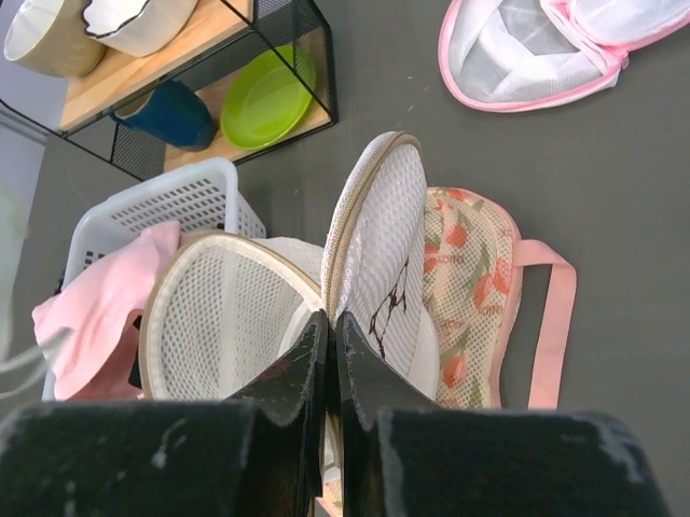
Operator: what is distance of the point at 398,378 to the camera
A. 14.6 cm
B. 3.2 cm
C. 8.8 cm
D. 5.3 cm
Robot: C
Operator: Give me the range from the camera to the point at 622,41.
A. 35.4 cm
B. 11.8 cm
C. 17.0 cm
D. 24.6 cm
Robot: A
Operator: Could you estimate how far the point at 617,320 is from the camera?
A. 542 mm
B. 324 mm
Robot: B
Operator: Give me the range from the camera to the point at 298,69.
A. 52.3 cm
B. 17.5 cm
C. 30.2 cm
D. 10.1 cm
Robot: A
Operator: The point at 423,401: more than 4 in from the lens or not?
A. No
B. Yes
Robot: A
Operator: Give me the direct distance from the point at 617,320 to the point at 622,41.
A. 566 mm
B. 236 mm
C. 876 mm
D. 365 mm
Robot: B
